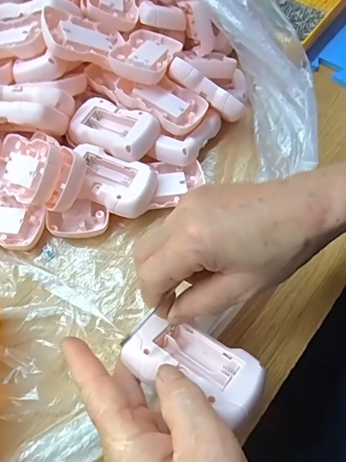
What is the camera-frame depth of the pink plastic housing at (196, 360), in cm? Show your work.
Edges: (131, 334), (258, 400)
Actual span across the view ≈ 9.0 cm
Span in pixels = √((258 − 131)² + (400 − 334)²) = 143 px
Focal length ≈ 370 px
Distance from the camera = focal length × actual span ÷ span in pixels = 370 × 9.0 ÷ 143 = 23.3 cm
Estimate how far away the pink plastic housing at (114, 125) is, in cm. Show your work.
Edges: (73, 116), (154, 142)
Actual span across the view ≈ 8.3 cm
Span in pixels = √((154 − 73)² + (142 − 116)²) = 85 px
Distance from the camera = focal length × actual span ÷ span in pixels = 370 × 8.3 ÷ 85 = 36.1 cm
